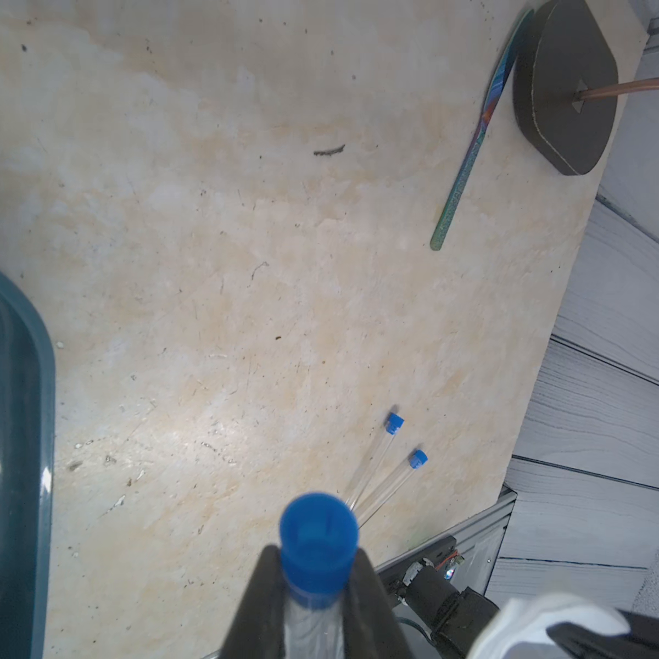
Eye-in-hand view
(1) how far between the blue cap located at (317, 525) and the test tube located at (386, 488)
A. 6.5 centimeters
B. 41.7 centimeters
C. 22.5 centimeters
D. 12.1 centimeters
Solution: B
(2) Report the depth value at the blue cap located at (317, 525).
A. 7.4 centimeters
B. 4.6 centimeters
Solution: A
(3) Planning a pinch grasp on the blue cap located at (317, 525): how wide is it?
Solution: 1.5 centimeters
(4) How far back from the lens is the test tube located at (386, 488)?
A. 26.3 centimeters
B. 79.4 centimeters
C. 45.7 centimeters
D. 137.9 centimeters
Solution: C
